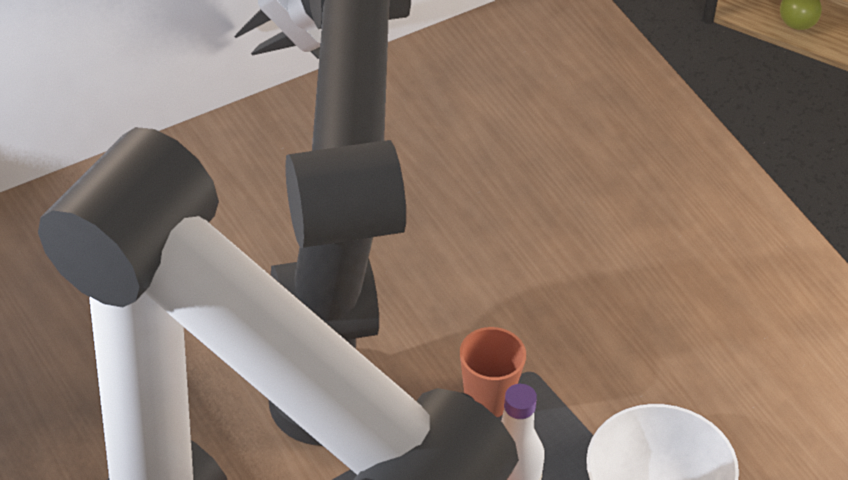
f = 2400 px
> Which one is deeper in the image, the spot at (59, 244) or the cup seen at (491, 365)?
the cup seen at (491, 365)
> Which one is deeper in the image, the spot at (459, 430) or the spot at (186, 337)?
the spot at (186, 337)
> Which one is deeper in the image, the spot at (352, 38) or the spot at (644, 189)?
the spot at (644, 189)
> Tell me the distance from the viewpoint to the spot at (406, 144).
2.81 m
> What is the distance between the camera and the spot at (690, 282)?
2.69 m
> How far from the spot at (459, 430) is the spot at (406, 144)?
0.87 m
